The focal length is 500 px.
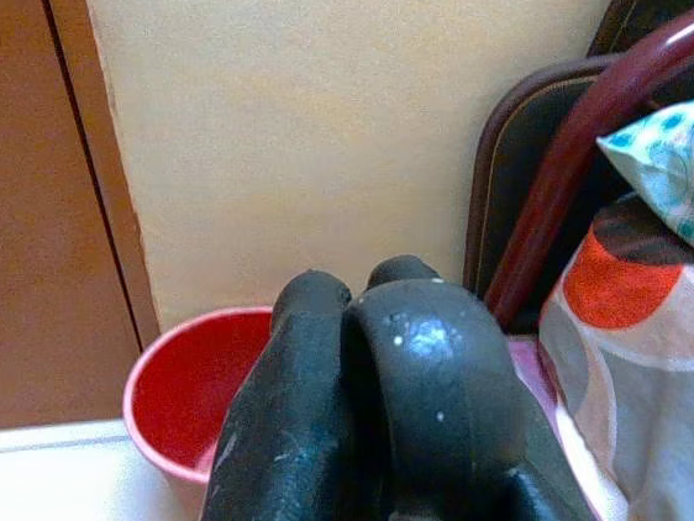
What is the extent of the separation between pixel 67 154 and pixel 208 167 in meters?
0.155

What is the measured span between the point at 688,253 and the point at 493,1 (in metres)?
0.307

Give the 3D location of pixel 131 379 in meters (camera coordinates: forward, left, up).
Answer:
(0.635, 0.278, -0.153)

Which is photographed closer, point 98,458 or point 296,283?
point 296,283

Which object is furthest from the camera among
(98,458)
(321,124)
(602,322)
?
(98,458)

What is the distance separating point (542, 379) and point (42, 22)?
646mm

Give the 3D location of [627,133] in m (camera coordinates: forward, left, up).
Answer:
(0.471, -0.259, 0.117)

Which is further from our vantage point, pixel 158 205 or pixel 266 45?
pixel 158 205

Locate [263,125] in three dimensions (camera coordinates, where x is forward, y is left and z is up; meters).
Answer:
(0.566, 0.094, 0.153)

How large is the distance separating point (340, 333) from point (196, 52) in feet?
1.683

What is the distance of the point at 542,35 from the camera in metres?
0.548

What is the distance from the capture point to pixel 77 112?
1.740ft

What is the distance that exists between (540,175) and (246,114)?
32.6cm

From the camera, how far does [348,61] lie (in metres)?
0.533

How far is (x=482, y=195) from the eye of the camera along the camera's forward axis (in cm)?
61.4

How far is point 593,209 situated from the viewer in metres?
0.542

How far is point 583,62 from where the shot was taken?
543mm

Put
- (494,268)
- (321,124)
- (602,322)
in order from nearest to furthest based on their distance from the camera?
(602,322) → (321,124) → (494,268)

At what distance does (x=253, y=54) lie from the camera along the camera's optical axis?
515 mm

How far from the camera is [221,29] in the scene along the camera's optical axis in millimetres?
495

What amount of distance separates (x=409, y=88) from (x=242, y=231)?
273mm

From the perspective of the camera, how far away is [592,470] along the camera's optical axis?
1.661 ft

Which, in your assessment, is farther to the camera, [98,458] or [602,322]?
[98,458]
